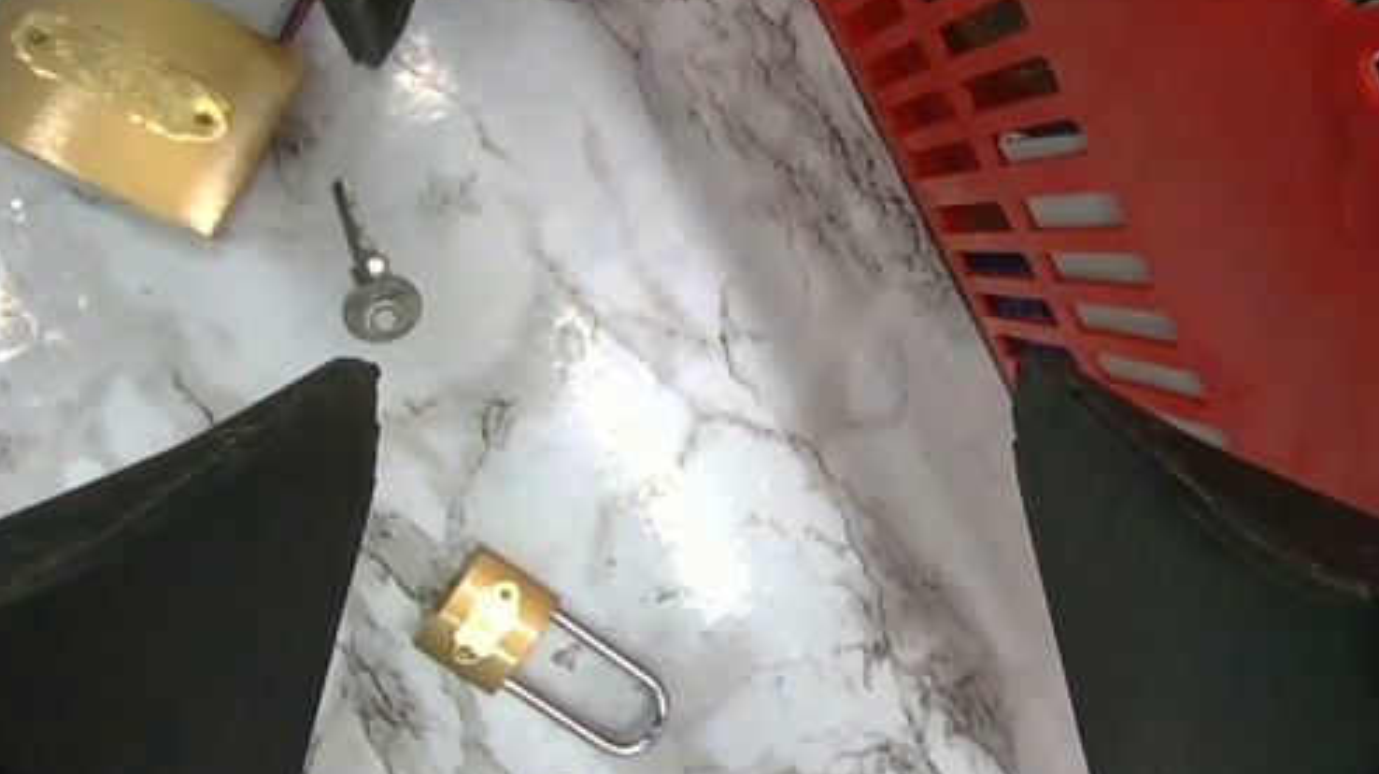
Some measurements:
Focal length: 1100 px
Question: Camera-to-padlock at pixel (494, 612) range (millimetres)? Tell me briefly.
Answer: I'd say 286 mm.

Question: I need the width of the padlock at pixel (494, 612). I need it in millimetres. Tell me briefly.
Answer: 25 mm wide.

